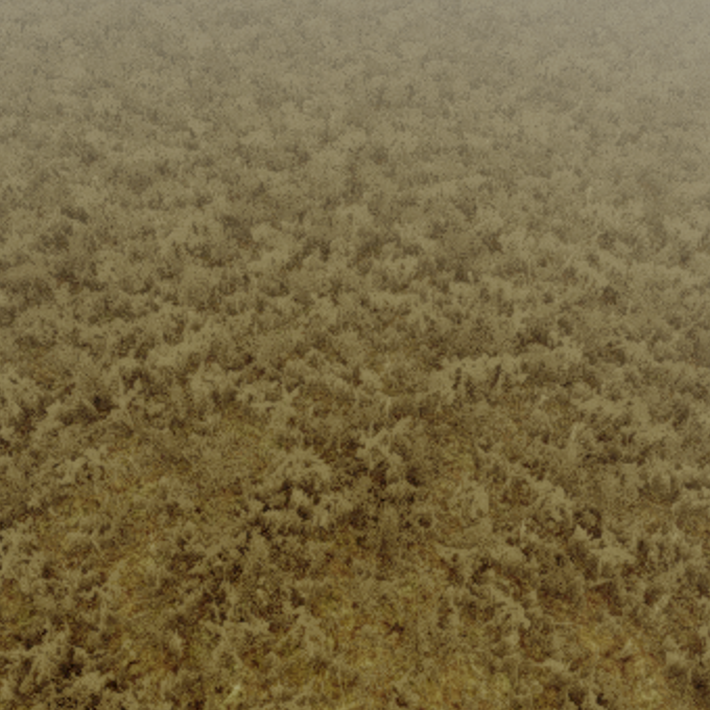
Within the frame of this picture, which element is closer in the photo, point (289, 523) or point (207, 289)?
point (289, 523)

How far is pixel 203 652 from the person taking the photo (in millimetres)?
6253

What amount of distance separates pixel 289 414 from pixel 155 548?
197 cm

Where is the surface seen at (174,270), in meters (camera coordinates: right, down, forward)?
(-2.65, -1.26, 9.67)

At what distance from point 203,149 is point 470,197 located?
15.8 feet

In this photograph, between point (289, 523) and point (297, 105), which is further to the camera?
point (297, 105)

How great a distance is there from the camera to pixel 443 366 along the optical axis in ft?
27.1

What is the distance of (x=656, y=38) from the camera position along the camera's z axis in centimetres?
1653

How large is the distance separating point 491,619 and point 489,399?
2645 millimetres

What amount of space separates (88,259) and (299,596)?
5657mm

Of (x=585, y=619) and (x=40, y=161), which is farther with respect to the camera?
(x=40, y=161)

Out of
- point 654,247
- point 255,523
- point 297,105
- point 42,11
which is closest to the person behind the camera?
point 255,523

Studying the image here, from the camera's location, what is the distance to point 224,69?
13484mm

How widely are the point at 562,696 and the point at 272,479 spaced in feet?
11.1

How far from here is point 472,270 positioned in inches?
390

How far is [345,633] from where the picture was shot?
646 cm

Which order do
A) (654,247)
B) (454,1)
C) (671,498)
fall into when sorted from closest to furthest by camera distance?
(671,498) → (654,247) → (454,1)

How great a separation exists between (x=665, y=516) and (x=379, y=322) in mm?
4101

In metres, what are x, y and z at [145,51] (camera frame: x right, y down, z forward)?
(-4.49, -6.51, 13.78)

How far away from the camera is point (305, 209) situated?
35.9 feet

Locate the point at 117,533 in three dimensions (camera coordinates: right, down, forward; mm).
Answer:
(-2292, 1706, 6525)

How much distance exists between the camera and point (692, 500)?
295 inches

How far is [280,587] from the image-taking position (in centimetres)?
640
